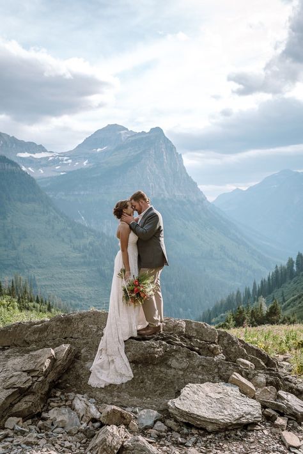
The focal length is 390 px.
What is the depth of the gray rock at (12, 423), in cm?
837.5
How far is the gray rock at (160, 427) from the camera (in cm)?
841.8
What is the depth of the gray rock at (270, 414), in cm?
889.8
